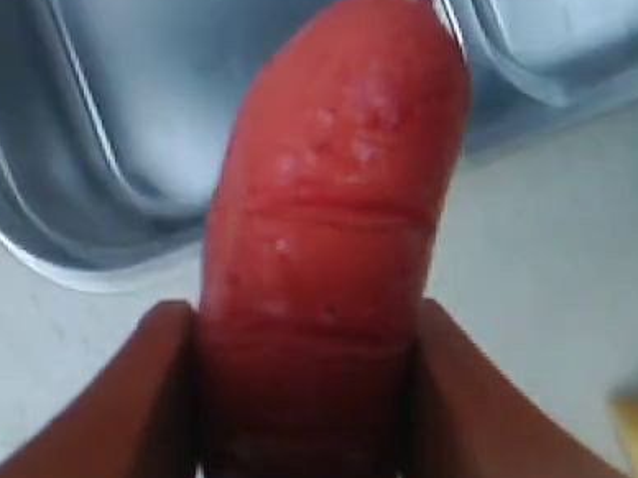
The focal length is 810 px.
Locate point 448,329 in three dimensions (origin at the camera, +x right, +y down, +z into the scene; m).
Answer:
(0.016, 0.011, 0.106)

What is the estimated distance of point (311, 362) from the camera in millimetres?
96

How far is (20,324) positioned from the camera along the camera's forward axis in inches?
10.59

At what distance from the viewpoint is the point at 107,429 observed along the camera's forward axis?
0.081 meters

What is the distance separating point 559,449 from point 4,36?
20.8 cm

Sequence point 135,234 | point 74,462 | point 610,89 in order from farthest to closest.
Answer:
1. point 135,234
2. point 610,89
3. point 74,462

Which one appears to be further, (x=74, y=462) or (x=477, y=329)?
(x=477, y=329)

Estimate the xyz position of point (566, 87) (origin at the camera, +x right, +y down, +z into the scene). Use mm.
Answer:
(72, -44, 237)

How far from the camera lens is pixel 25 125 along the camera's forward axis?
226 millimetres

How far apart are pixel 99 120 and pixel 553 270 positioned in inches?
5.88

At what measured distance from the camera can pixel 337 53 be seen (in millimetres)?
94

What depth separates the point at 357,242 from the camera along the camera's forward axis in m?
0.092

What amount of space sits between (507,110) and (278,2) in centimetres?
7.8

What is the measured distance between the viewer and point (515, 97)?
24.0 centimetres

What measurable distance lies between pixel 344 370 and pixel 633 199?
17.1cm

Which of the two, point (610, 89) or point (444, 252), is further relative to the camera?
point (444, 252)

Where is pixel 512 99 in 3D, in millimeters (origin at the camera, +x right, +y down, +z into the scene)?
(57, -41, 240)

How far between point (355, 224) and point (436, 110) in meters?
0.016

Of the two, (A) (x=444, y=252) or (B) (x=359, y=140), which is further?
(A) (x=444, y=252)

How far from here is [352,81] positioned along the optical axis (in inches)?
3.59

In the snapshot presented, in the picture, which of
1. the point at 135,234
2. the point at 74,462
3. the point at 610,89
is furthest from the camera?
the point at 135,234

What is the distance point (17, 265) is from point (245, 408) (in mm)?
202

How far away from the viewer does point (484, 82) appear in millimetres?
241
